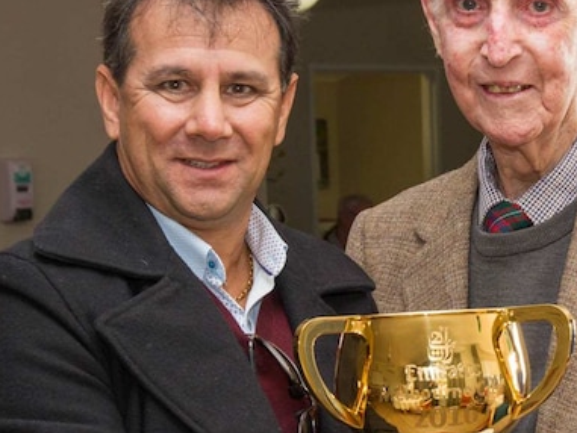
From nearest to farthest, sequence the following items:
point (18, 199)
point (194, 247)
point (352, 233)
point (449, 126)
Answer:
point (194, 247) < point (352, 233) < point (18, 199) < point (449, 126)

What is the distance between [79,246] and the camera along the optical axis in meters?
1.44

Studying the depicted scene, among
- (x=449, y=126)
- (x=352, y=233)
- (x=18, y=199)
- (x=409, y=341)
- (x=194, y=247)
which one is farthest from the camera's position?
(x=449, y=126)

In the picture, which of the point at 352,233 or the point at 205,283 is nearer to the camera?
the point at 205,283

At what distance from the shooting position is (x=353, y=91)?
11326mm

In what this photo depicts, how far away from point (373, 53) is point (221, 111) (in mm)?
9251

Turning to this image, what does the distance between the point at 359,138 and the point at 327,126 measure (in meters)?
0.25

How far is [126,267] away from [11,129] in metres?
6.92

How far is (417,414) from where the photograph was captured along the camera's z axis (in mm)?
1263

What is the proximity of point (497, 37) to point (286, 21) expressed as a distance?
9.4 inches

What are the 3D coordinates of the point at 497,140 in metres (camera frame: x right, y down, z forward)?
(0.23, -0.09, 1.70)

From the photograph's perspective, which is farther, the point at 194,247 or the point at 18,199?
the point at 18,199

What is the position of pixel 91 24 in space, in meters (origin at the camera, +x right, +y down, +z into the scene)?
(-1.07, -1.05, 8.51)

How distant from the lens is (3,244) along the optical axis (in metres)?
7.90

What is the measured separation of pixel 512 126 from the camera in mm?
1662

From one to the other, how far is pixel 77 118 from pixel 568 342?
24.3 ft

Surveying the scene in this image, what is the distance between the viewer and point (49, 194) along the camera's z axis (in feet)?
27.6

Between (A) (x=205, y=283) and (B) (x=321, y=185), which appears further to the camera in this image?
(B) (x=321, y=185)

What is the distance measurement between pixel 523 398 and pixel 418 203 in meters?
0.61

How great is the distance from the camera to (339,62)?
1048 cm

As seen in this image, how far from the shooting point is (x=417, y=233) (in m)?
1.84

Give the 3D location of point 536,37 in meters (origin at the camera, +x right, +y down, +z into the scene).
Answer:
(0.27, -0.19, 1.63)

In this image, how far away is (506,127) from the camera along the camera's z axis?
1.66 metres
